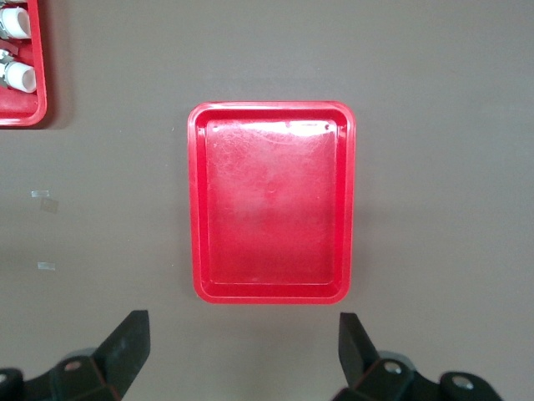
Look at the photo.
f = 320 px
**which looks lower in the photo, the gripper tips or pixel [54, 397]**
pixel [54, 397]

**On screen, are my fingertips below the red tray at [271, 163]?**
yes

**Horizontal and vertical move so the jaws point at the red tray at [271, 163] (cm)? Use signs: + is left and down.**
-1.8, -8.0

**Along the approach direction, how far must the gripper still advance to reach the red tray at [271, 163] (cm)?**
38.9

